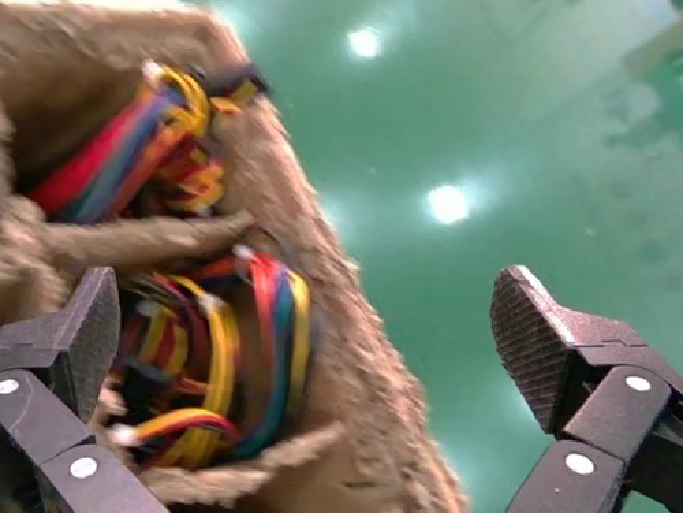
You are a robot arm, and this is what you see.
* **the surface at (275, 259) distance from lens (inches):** 9.1
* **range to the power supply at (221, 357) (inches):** 8.7
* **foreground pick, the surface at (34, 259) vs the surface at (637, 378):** surface at (637, 378)
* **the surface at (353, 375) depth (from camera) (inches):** 8.7
